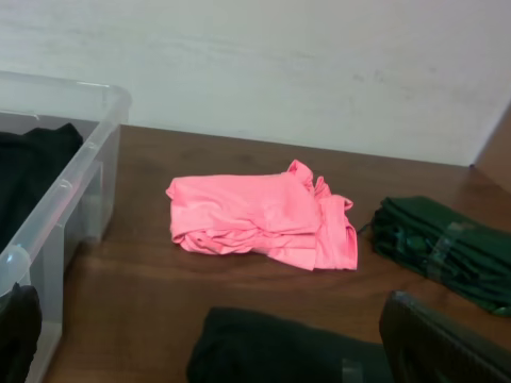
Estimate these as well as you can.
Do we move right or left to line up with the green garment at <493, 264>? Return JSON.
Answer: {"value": "right"}
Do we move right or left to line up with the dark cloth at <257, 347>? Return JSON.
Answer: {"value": "right"}
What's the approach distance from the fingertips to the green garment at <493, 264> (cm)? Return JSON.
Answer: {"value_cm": 19.9}
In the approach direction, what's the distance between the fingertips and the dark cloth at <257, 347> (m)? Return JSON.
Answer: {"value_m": 0.106}
